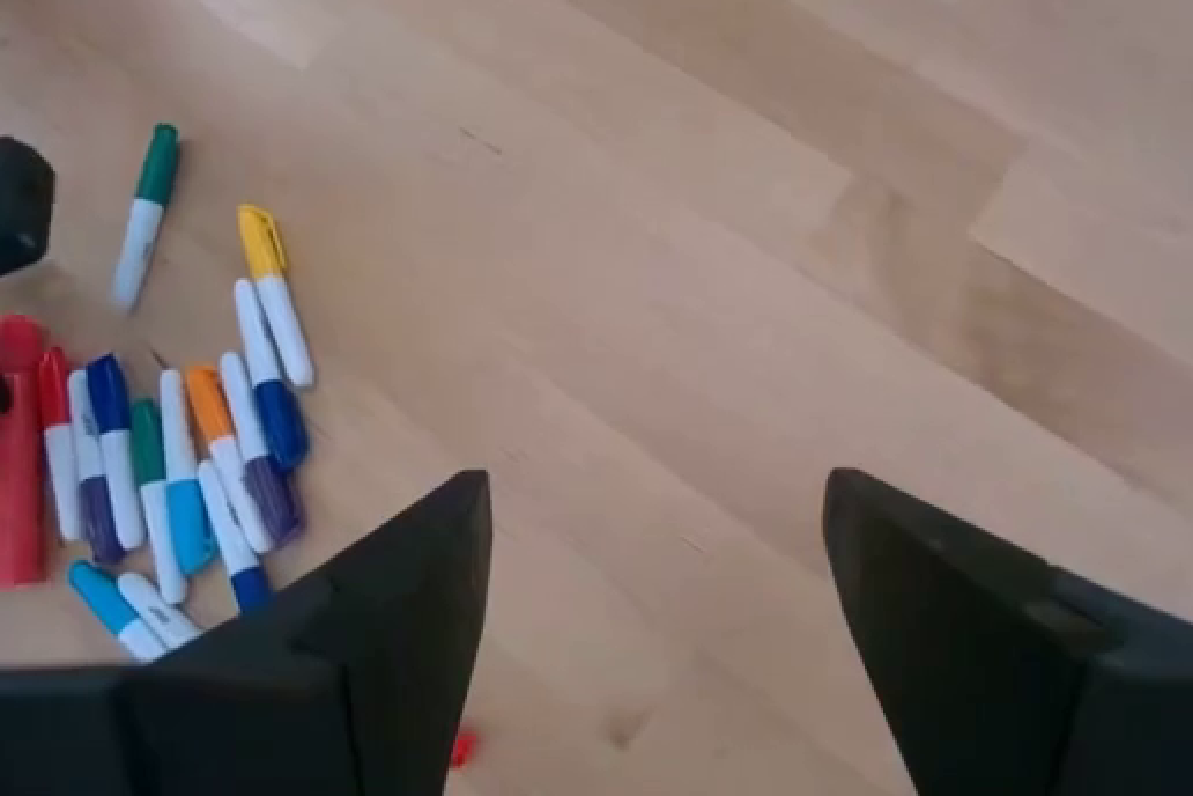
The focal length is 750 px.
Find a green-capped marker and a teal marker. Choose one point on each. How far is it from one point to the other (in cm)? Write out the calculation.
Green-capped marker: at (146, 413), depth ~ 32.3 cm
Teal marker: at (160, 160), depth ~ 34.4 cm
Difference across the image ~ 11.6 cm
Depth difference = 34.4 - 32.3 = 2.1 cm
Distance = sqrt(difference across the image**2 + depth difference**2) = sqrt(11.6**2 + 2.1**2) = 11.8 cm
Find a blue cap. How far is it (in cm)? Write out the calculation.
Pixel: (105, 371)
Opposite edges: (102, 357), (115, 428)
Apparent size = sqrt((115 - 102)**2 + (428 - 357)**2) = 72 px
Physical size ~ 3.3 cm
Distance = focal length * physical size / apparent size = 750 * 3.3 / 72 = 34.4 cm
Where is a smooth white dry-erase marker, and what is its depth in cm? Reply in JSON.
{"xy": [260, 225], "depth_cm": 33.1}
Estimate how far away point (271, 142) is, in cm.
34.9
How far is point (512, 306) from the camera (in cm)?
31.4
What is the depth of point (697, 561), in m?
0.284
